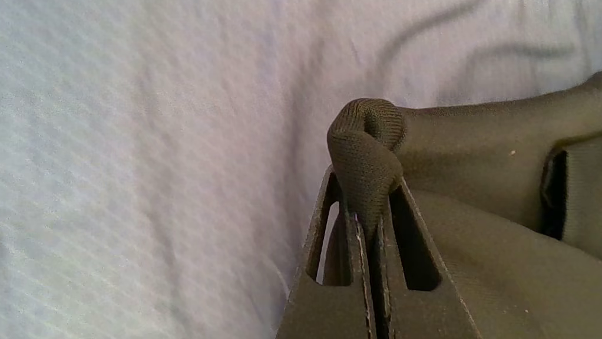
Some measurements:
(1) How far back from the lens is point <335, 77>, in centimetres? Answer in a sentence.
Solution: The depth of point <335, 77> is 22.3 cm.
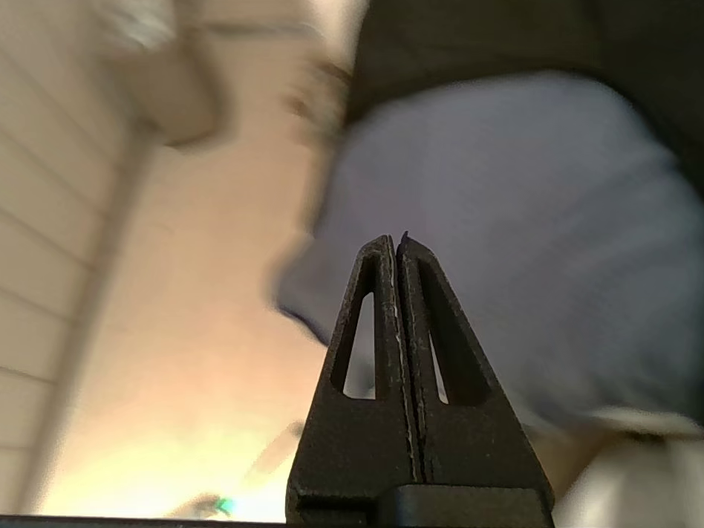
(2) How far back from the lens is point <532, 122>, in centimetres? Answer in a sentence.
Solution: The depth of point <532, 122> is 36.7 cm.
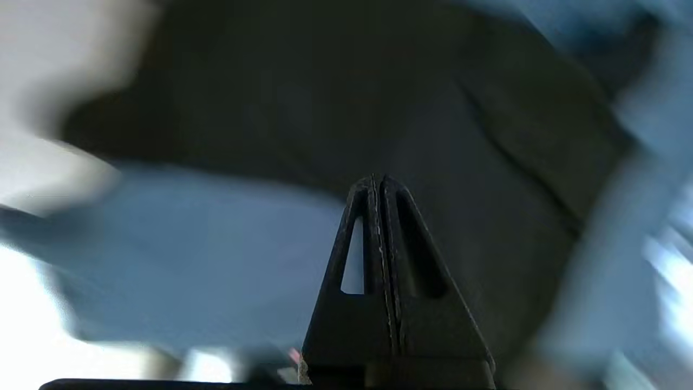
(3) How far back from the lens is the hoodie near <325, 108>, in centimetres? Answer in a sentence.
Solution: The depth of the hoodie near <325, 108> is 32.2 cm.
